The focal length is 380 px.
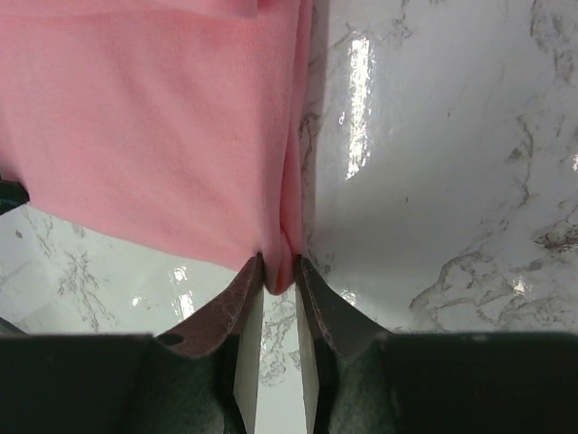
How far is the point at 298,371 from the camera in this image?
0.600 feet

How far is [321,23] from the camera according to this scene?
0.110 m

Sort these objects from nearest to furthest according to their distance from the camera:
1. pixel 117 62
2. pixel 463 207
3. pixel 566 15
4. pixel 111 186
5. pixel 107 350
pixel 107 350
pixel 566 15
pixel 463 207
pixel 117 62
pixel 111 186

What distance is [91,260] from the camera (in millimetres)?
244

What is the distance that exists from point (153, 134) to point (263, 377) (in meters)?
0.133

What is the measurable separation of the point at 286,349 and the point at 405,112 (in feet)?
0.402

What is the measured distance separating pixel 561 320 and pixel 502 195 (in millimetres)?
42

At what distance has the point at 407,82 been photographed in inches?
4.13

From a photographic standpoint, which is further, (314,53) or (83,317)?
(83,317)

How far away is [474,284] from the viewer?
0.120m

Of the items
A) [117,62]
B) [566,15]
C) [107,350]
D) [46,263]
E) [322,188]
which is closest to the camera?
[107,350]

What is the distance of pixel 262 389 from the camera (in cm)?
20.5

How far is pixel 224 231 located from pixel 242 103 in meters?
0.058

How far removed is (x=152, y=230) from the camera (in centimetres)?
19.1

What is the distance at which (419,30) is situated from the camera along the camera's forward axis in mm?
98

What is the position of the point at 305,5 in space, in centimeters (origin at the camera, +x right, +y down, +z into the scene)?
(0.5, -6.1, 10.8)

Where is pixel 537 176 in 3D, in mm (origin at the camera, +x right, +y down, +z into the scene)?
(65, -11, 99)

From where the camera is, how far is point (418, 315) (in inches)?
5.33

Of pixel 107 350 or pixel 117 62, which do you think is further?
pixel 117 62

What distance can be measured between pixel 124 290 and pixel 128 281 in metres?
0.011

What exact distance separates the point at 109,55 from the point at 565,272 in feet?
0.588

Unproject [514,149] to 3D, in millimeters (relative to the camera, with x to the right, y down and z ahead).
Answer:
(59, -18, 99)

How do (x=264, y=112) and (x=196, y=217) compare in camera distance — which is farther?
(x=196, y=217)
